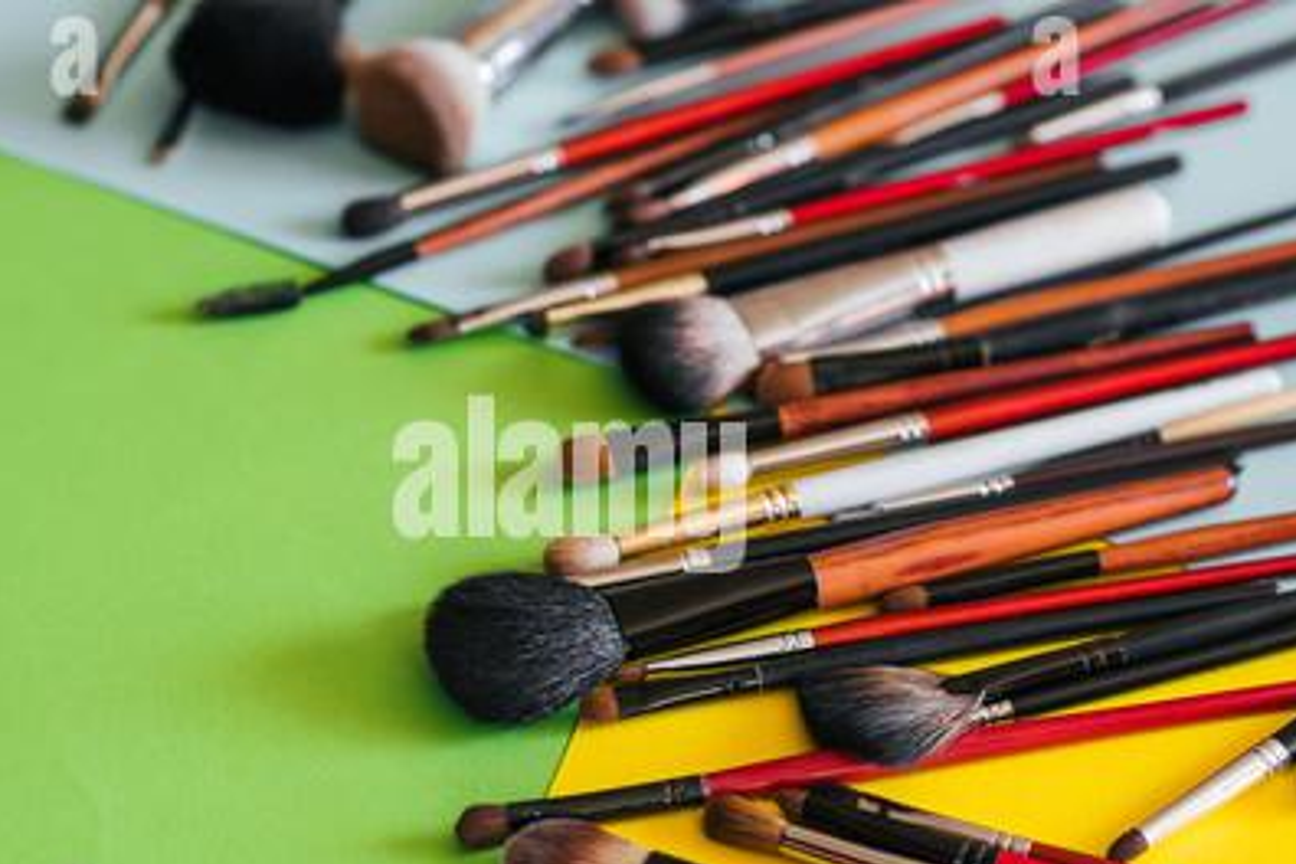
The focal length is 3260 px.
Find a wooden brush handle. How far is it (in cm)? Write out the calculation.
Location: (990, 381)
Edges: (780, 420), (1251, 328)
Apparent size = √((1251 - 780)² + (420 - 328)²) = 480 px
Actual size ≈ 11.2 cm
Depth = focal length · actual size / apparent size = 3260 · 11.2 / 480 = 76.1 cm
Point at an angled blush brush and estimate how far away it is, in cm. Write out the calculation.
Location: (616, 626)
Edges: (433, 666), (1232, 482)
Apparent size = √((1232 - 433)² + (666 - 482)²) = 820 px
Actual size ≈ 17.7 cm
Depth = focal length · actual size / apparent size = 3260 · 17.7 / 820 = 70.4 cm
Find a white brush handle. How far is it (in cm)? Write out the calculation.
Location: (1019, 446)
Edges: (796, 499), (1281, 381)
Apparent size = √((1281 - 796)² + (499 - 381)²) = 499 px
Actual size ≈ 11.4 cm
Depth = focal length · actual size / apparent size = 3260 · 11.4 / 499 = 74.5 cm
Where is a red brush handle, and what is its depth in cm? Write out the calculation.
Location: (1012, 165)
Edges: (790, 217), (1248, 106)
Apparent size = √((1248 - 790)² + (217 - 106)²) = 471 px
Actual size ≈ 11.8 cm
Depth = focal length · actual size / apparent size = 3260 · 11.8 / 471 = 81.7 cm
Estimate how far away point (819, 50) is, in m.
0.857
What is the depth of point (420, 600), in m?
0.727
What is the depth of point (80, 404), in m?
0.763
